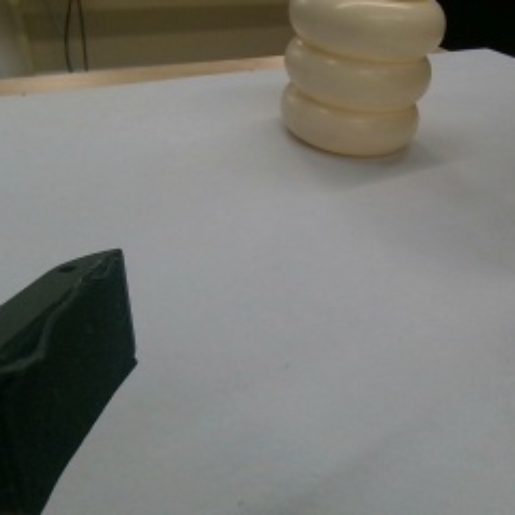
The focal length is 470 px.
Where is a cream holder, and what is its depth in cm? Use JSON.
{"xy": [357, 54], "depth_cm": 28.6}
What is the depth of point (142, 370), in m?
0.170
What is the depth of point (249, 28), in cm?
155.6
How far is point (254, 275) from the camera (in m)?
0.219
